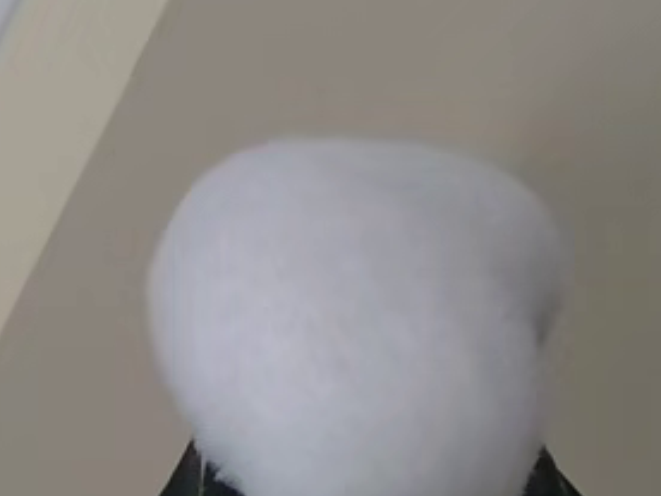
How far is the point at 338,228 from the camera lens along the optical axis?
65 mm

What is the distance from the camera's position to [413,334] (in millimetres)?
60

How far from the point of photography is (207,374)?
64mm

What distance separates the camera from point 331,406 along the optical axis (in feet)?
0.192

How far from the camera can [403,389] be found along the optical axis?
0.059 metres

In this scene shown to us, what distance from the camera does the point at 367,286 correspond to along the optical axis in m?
0.061

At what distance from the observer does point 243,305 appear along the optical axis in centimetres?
6.3

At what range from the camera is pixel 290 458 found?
59 millimetres

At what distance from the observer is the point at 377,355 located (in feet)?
0.194
